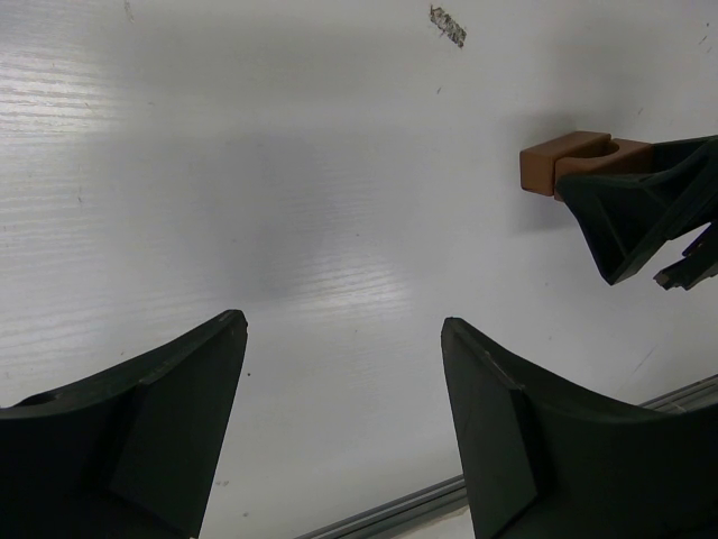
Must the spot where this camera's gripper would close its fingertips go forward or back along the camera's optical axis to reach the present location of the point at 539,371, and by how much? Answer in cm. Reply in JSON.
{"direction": "back", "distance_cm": 5.5}

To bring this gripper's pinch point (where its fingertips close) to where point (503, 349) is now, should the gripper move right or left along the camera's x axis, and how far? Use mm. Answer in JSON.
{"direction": "right", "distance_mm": 42}

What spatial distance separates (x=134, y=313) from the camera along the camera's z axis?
24.3 cm

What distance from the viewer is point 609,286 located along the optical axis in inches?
17.05

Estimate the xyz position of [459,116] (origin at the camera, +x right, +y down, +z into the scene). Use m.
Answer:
(0.066, -0.104, 0.291)

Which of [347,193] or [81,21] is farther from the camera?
[347,193]

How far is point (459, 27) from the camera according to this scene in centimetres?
26.9

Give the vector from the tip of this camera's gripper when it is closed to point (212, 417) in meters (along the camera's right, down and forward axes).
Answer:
(-0.034, 0.022, -0.031)

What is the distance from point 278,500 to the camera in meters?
0.340

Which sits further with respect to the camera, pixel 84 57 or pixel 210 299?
pixel 210 299

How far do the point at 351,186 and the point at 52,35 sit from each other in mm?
162

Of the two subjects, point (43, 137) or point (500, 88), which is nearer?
point (43, 137)

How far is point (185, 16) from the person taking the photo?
0.207m

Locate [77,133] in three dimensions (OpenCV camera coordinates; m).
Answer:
(-0.132, -0.066, 0.204)

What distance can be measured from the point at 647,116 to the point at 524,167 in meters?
0.142

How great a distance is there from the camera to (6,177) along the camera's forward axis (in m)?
0.198

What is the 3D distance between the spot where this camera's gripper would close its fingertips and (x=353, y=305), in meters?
0.157

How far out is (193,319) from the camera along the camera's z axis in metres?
0.259

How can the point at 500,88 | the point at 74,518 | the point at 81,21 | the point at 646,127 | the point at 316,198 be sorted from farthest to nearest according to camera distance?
the point at 646,127 → the point at 500,88 → the point at 316,198 → the point at 81,21 → the point at 74,518

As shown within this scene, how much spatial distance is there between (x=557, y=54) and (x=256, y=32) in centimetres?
21.2

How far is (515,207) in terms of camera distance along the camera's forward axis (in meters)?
0.340

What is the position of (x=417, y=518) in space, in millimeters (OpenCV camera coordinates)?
(57, 235, 420)

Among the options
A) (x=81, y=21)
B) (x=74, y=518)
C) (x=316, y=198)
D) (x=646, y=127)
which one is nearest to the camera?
(x=74, y=518)

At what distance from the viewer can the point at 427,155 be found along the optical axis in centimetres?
29.1

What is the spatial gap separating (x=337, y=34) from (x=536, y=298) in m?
0.272

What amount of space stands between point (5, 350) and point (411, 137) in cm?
25.4

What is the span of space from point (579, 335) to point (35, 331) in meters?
0.443
